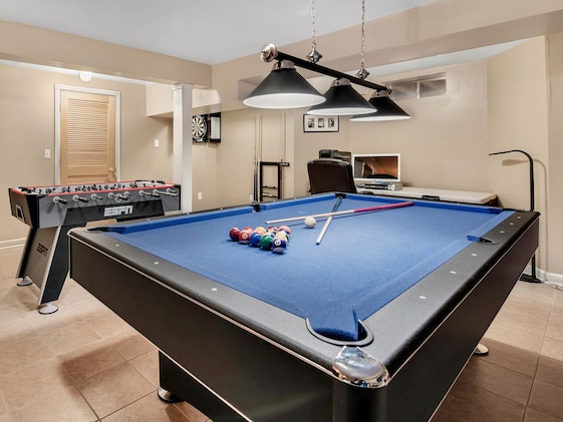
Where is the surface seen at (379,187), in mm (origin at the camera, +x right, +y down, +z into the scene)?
(1228, -288, 4451)

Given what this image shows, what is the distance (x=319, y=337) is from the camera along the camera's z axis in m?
0.67

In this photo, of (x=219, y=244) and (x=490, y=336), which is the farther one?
(x=490, y=336)

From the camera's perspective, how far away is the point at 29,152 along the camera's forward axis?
4648 millimetres

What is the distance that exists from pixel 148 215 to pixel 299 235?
2.11 meters

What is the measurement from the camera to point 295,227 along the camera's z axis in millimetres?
1844

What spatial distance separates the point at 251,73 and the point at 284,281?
343 centimetres

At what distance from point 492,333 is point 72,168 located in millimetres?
5289

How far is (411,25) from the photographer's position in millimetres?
2712

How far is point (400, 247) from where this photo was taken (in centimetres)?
142

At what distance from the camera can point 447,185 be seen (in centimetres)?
449

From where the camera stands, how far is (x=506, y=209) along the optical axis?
7.32 ft

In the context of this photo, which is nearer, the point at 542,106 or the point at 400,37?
the point at 400,37

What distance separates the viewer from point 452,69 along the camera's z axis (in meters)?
4.29

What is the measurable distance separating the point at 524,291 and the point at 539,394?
1.68 metres

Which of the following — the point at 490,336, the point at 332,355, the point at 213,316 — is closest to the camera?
the point at 332,355

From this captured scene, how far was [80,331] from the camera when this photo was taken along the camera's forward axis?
7.85ft

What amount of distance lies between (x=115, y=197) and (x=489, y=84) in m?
4.06

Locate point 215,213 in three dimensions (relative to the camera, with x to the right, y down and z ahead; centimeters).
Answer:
(-38, 1, 205)

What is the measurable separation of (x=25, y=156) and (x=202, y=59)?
2.67 metres

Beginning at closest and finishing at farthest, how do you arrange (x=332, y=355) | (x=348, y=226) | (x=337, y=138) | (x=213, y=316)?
(x=332, y=355) < (x=213, y=316) < (x=348, y=226) < (x=337, y=138)

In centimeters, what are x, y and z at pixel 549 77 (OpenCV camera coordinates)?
(241, -120, 321)

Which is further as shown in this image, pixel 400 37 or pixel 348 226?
pixel 400 37
